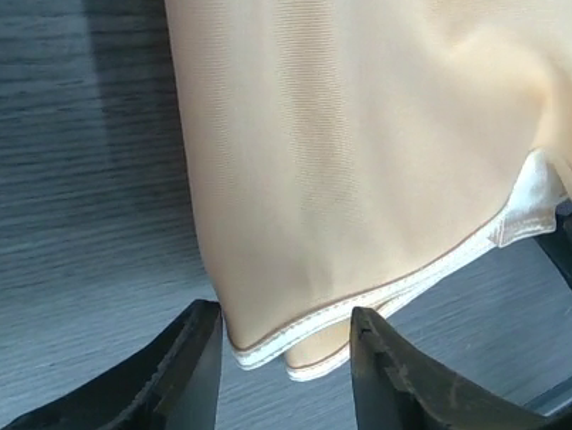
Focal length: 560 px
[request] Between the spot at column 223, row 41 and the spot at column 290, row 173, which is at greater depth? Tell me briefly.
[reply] That would be the spot at column 290, row 173.
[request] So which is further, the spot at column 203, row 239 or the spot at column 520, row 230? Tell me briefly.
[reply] The spot at column 520, row 230 sits farther back.
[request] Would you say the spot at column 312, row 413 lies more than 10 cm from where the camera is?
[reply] yes
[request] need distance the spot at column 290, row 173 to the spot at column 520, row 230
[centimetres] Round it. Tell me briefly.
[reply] approx 15 cm
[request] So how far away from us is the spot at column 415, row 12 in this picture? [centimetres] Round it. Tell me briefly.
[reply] It's roughly 16 cm from the lens.
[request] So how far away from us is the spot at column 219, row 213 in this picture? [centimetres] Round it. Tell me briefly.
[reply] Roughly 15 cm from the viewpoint.
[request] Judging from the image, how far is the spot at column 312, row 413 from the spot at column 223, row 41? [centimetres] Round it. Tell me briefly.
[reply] Close to 18 cm.
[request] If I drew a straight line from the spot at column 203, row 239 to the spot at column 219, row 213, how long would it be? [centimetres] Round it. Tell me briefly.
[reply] My estimate is 1 cm.
